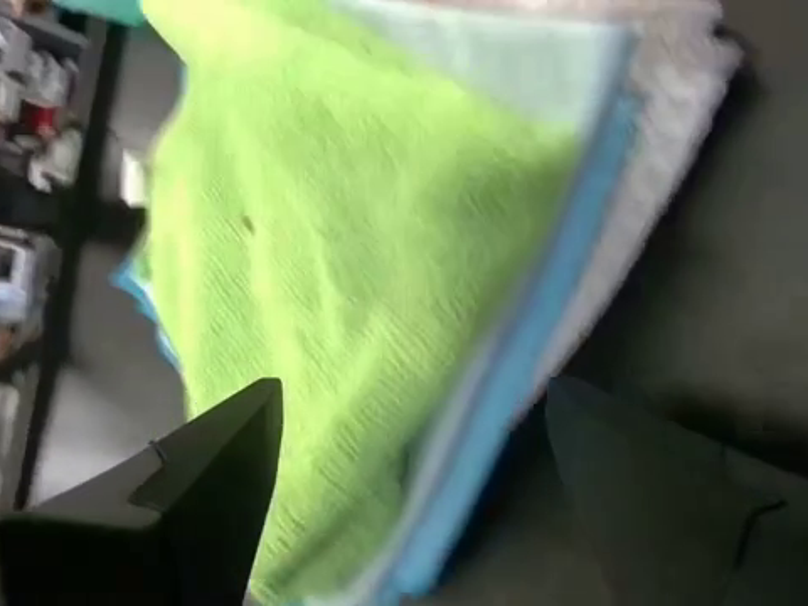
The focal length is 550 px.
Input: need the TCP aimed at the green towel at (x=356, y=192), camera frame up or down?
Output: Up.
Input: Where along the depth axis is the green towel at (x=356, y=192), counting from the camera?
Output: 0.138 metres.
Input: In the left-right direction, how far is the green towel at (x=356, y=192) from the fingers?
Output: 0.012 metres to the left.
